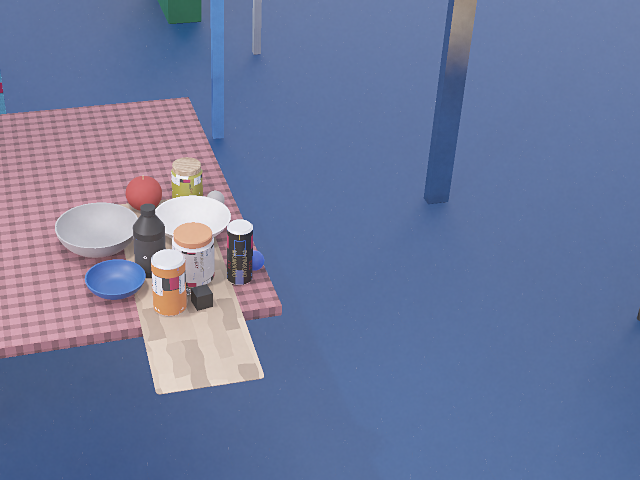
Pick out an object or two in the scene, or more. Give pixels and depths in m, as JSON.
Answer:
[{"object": "bottle", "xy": [148, 237], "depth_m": 2.079}, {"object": "jar", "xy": [195, 252], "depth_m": 2.063}]

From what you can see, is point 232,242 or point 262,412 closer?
point 232,242

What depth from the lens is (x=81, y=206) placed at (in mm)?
2251

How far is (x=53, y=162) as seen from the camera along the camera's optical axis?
8.226 feet

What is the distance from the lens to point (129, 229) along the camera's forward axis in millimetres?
2241

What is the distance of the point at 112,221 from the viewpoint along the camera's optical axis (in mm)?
2267

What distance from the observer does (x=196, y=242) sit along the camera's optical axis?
205.7cm

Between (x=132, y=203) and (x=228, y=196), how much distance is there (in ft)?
0.76

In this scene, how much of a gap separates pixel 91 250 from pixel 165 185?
0.37 meters

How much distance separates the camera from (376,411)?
2744 millimetres

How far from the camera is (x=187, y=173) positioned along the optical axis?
231.0 cm

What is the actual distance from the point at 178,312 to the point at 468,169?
2022 millimetres

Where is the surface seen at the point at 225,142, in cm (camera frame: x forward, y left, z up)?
(390.9, 35.9, 37.0)

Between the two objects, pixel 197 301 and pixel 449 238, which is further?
pixel 449 238

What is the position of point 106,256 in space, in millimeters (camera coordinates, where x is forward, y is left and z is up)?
(2168, 450, -35)

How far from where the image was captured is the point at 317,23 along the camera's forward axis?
16.107ft

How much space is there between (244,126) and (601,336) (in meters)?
1.66

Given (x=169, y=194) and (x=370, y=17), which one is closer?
(x=169, y=194)
